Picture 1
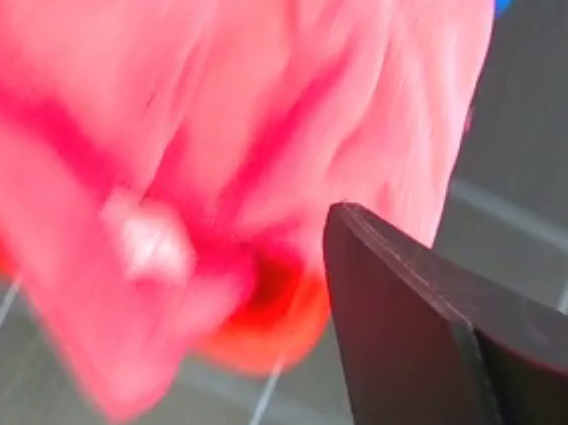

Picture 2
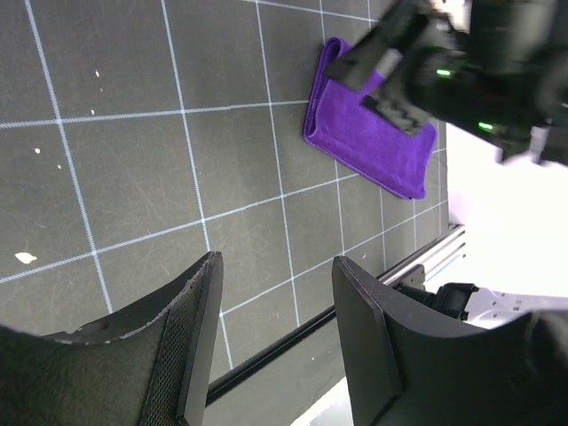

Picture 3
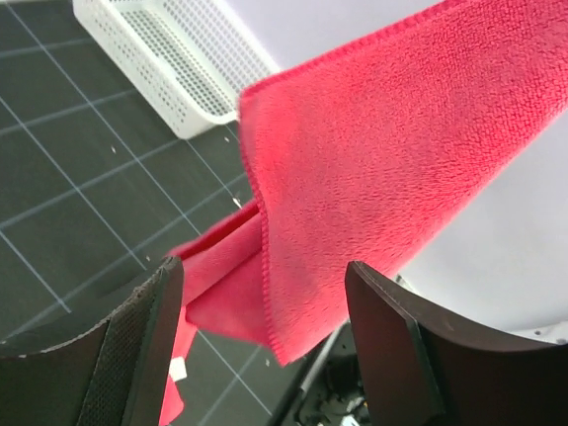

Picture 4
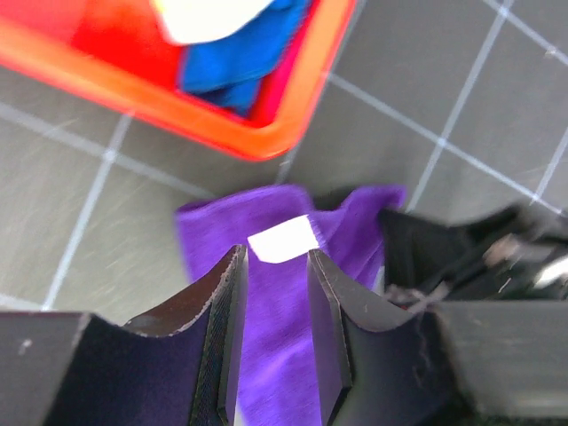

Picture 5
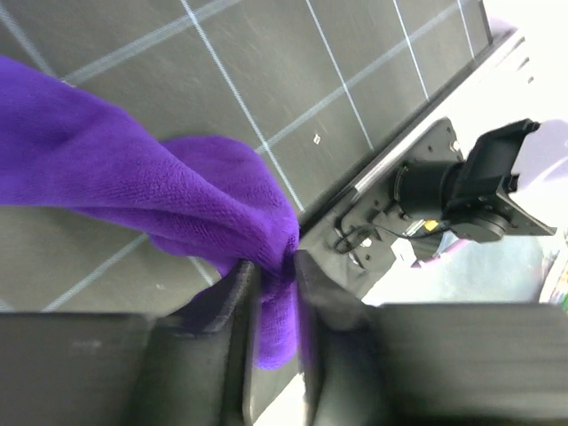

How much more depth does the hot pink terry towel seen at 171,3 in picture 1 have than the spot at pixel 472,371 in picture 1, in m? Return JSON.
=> {"answer_m": 0.114}
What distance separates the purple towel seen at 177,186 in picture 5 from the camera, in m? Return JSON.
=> {"answer_m": 0.147}
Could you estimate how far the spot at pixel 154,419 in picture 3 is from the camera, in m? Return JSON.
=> {"answer_m": 0.112}
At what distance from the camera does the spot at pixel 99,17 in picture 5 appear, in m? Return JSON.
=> {"answer_m": 0.223}
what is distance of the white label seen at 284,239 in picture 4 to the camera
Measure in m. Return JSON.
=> {"answer_m": 0.220}
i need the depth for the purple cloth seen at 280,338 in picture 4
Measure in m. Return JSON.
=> {"answer_m": 0.250}
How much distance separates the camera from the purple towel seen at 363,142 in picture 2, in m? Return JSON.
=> {"answer_m": 0.498}
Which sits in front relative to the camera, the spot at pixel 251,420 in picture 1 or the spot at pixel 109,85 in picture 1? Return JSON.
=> {"answer": "spot at pixel 109,85 in picture 1"}
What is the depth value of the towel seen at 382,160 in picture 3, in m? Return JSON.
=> {"answer_m": 0.187}
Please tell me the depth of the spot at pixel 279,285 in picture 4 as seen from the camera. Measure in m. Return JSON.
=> {"answer_m": 0.241}
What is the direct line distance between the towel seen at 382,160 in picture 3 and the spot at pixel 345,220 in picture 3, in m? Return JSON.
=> {"answer_m": 0.033}
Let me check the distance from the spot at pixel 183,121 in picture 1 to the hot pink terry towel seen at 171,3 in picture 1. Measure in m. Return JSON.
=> {"answer_m": 0.036}
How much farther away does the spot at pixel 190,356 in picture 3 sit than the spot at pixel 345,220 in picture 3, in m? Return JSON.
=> {"answer_m": 0.295}
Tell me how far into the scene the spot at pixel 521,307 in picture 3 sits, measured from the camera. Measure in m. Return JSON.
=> {"answer_m": 0.755}
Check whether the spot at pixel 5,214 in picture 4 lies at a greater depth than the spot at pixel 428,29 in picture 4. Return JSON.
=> {"answer": false}
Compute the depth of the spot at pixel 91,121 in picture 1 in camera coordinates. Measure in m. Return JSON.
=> {"answer_m": 0.218}
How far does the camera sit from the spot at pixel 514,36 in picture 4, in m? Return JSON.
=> {"answer_m": 0.267}
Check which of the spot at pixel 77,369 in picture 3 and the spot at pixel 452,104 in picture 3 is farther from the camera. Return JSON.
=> {"answer": "spot at pixel 452,104 in picture 3"}
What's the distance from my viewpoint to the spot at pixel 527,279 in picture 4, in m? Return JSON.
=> {"answer_m": 0.145}
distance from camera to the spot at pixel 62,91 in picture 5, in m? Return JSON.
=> {"answer_m": 0.202}
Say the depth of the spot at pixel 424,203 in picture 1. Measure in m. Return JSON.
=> {"answer_m": 0.229}
